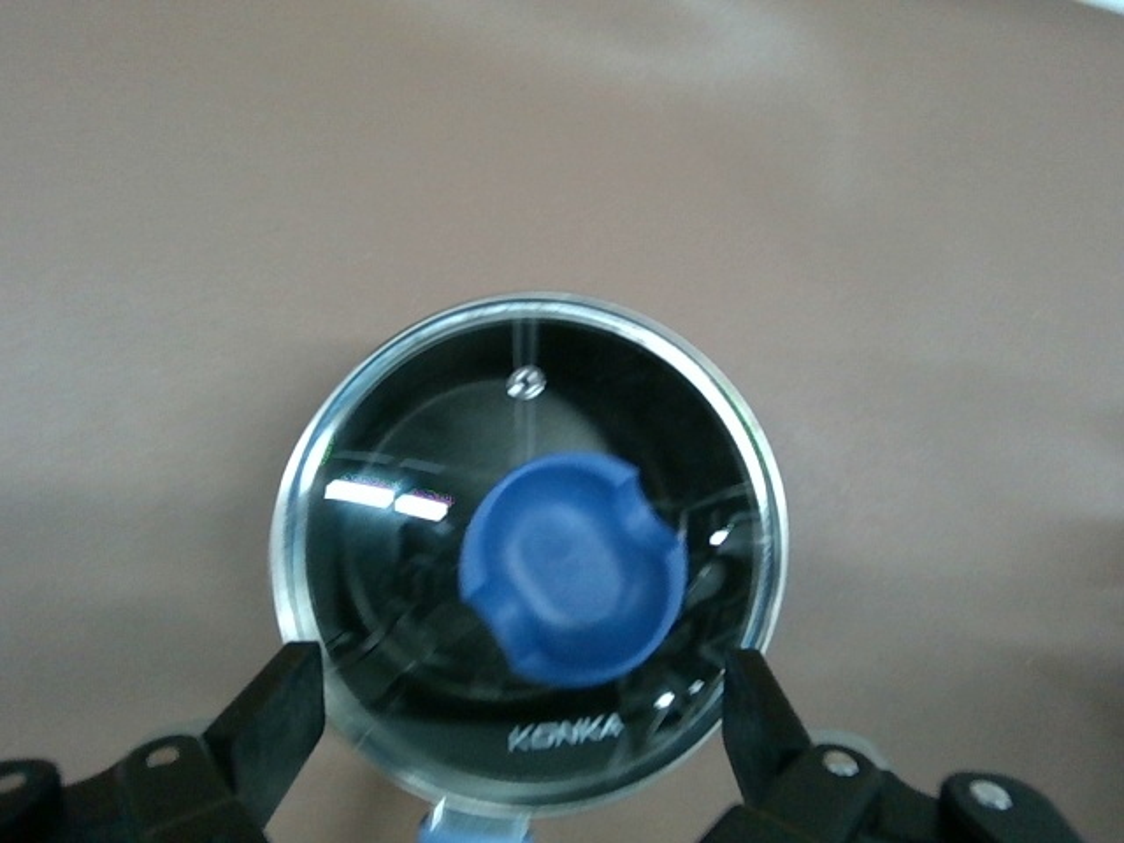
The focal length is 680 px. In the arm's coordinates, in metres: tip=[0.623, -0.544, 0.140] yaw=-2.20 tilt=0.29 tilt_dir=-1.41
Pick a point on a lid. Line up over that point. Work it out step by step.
Lid: pixel (520, 431)
Going straight down, the gripper lands at: (518, 676)
Error right in the picture ≈ 0.011 m
Error up in the picture ≈ 0.072 m
Picture right, in the arm's axes = (cos(yaw), sin(yaw)) = (cos(-2.20), sin(-2.20)) = (-0.589, -0.808)
Picture up, in the arm's axes = (-sin(yaw), cos(yaw)) = (0.808, -0.589)
Move = error right × picture right + error up × picture up = 0.011 × (-0.589, -0.808) + 0.072 × (0.808, -0.589) = (0.052, -0.051) m
Goal = tip + move = (0.623, -0.544) + (0.052, -0.051) = (0.675, -0.595) m
Length of the move = √(0.052² + (-0.051)²) = 0.073 m
Lined up before moving (within 0.02 m)? 0.073 ≥ 0.02, so no
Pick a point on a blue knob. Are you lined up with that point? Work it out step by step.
Blue knob: pixel (571, 562)
Going straight down, the gripper lands at: (518, 676)
Error right in the picture ≈ 0.014 m
Error up in the picture ≈ 0.028 m
Picture right, in the arm's axes = (cos(yaw), sin(yaw)) = (cos(-2.20), sin(-2.20)) = (-0.589, -0.808)
Picture up, in the arm's axes = (-sin(yaw), cos(yaw)) = (0.808, -0.589)
Move = error right × picture right + error up × picture up = 0.014 × (-0.589, -0.808) + 0.028 × (0.808, -0.589) = (0.014, -0.028) m
Goal = tip + move = (0.623, -0.544) + (0.014, -0.028) = (0.637, -0.572) m
Length of the move = √(0.014² + (-0.028)²) = 0.031 m
Lined up (within 0.02 m)? 0.031 ≥ 0.02, so no
